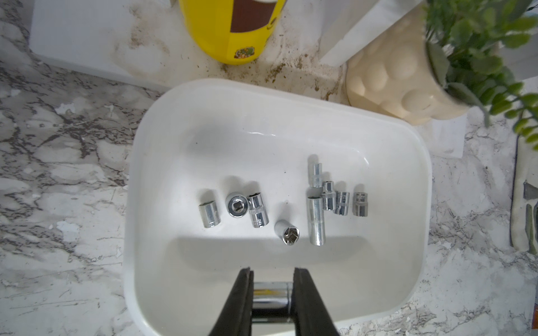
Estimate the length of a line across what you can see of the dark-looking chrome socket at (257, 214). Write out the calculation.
True span ≈ 3.3 cm
Edges: (252, 194), (261, 226)
Span in the image = sqrt((261 - 252)^2 + (226 - 194)^2) = 33 px
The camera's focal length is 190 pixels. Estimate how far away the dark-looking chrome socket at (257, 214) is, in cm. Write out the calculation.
Distance = focal length * true span / span in the image = 190 * 3.3 / 33 = 19.0 cm
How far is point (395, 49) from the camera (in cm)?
14.7
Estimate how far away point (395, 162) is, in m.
0.199
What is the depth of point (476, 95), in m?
0.130
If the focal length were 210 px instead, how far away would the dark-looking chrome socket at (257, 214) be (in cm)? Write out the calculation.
Distance = focal length * true span / span in the image = 210 * 3.3 / 33 = 21.0 cm
